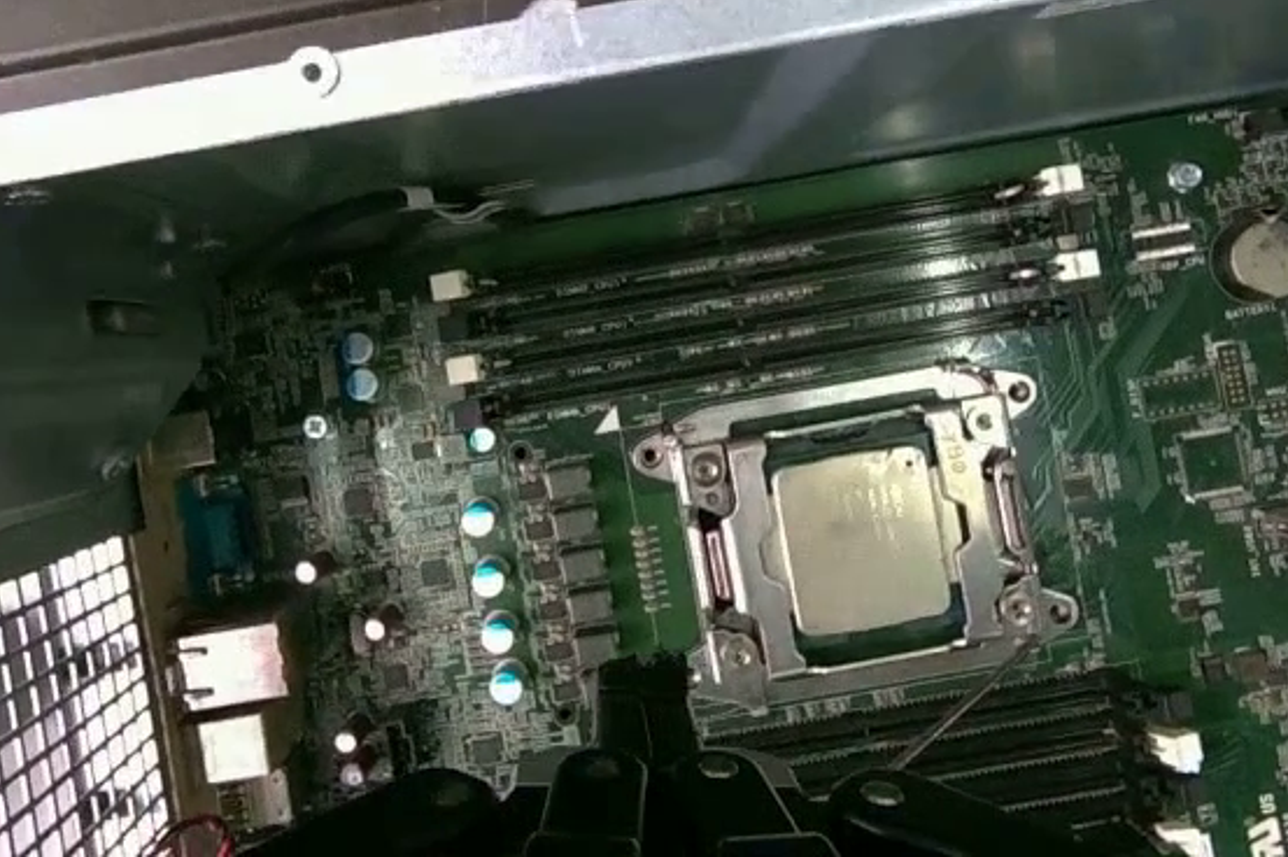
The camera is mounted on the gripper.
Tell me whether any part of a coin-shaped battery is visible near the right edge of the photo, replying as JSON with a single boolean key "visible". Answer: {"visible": true}
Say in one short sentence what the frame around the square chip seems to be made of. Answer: It seems to be made of silvery metal.
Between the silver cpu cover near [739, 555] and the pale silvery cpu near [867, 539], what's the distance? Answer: Around 31 millimetres, point to point.
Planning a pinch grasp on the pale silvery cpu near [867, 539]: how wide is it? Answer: Probably around 49 millimetres.
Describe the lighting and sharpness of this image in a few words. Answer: Uneven lighting with bright glare, slightly soft
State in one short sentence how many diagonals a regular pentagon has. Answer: A regular pentagon has five diagonals.
